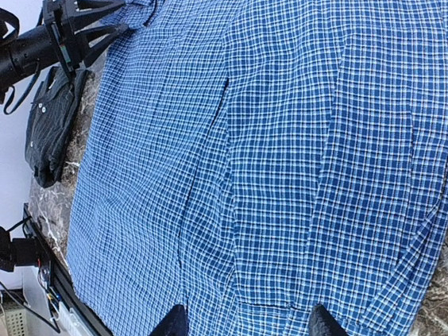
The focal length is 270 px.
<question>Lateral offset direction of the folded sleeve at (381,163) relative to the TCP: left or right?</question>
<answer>right</answer>
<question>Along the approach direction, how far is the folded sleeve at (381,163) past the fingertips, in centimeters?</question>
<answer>around 7.9 cm</answer>
